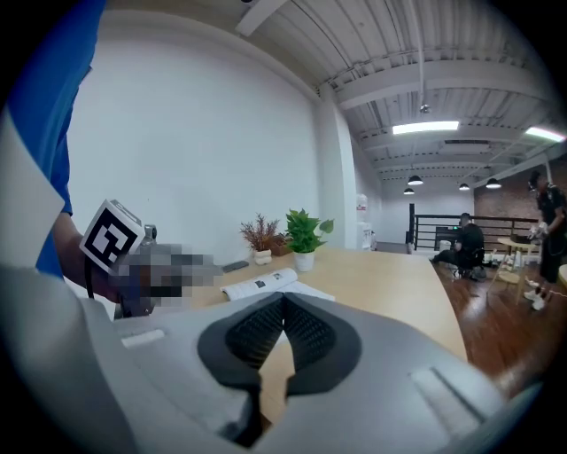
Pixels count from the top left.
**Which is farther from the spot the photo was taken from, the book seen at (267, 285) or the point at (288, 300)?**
the book seen at (267, 285)

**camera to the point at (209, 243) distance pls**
around 27.0 inches

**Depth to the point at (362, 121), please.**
around 83.1 inches

